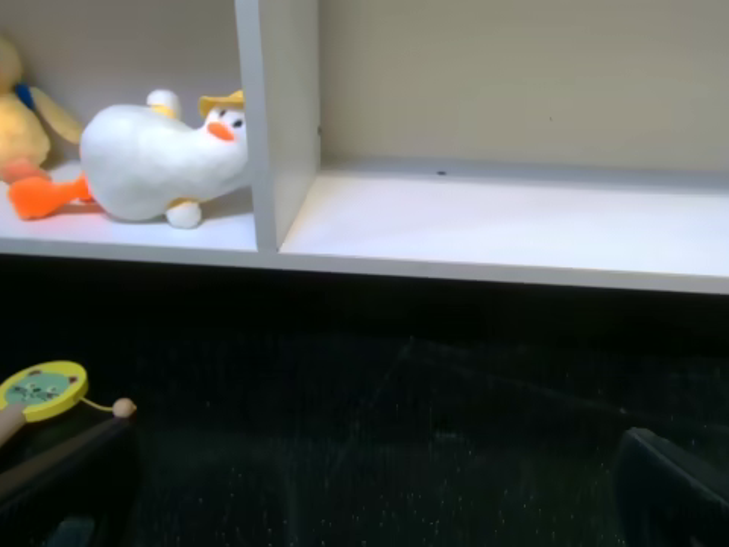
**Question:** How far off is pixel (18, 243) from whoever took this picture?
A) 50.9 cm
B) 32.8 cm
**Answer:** B

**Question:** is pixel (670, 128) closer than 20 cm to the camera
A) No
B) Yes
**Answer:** A

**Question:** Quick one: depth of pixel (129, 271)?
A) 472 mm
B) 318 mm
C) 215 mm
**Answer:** A

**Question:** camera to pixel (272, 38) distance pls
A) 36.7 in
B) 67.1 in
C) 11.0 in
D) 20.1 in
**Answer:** C

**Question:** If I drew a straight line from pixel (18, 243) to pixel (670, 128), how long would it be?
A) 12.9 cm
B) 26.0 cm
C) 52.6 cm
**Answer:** C

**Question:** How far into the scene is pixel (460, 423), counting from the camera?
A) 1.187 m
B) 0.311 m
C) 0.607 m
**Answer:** B

